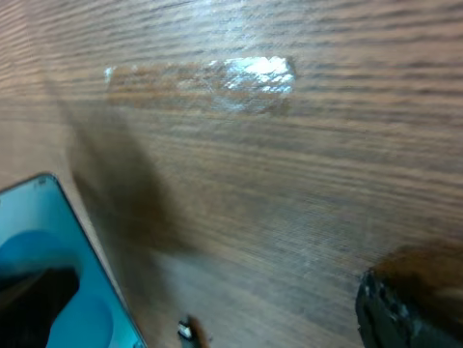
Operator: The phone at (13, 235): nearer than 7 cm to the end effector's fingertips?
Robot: no
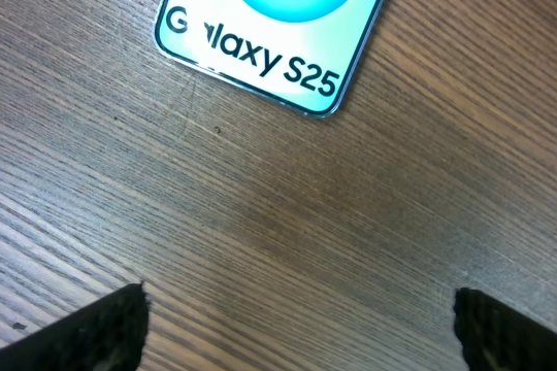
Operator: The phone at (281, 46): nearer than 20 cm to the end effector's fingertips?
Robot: yes
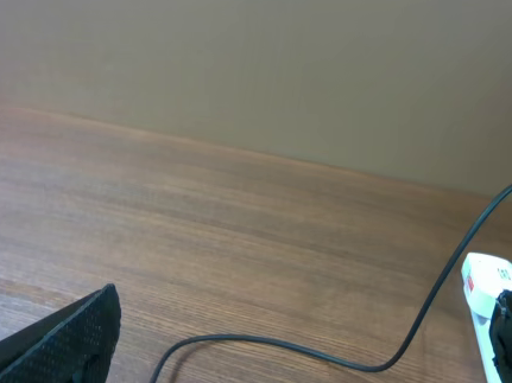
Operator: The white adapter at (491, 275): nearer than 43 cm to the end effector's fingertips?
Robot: yes
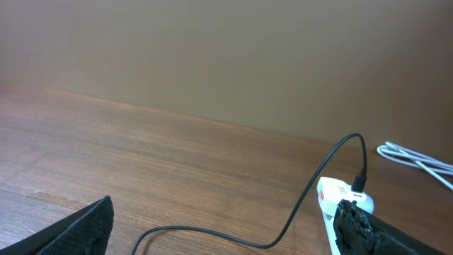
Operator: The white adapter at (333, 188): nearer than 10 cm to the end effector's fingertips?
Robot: no
